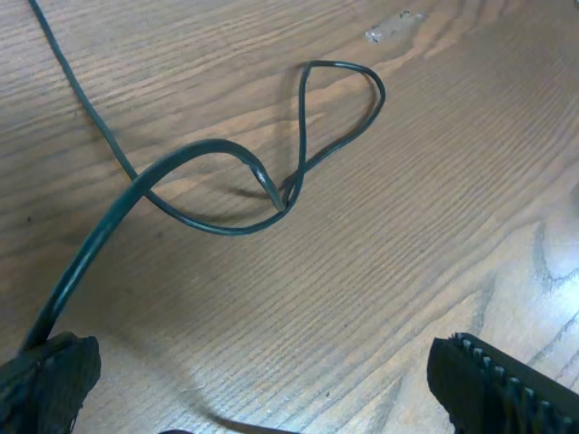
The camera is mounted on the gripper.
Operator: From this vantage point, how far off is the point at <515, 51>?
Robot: ~43.4 centimetres
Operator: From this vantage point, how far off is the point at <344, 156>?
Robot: ~30.7 centimetres
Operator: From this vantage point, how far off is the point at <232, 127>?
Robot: ~28.5 centimetres
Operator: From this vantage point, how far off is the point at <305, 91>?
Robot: ~32.0 centimetres
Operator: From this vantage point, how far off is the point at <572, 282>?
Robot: ~33.2 centimetres
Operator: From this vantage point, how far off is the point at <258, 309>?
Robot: ~24.2 centimetres
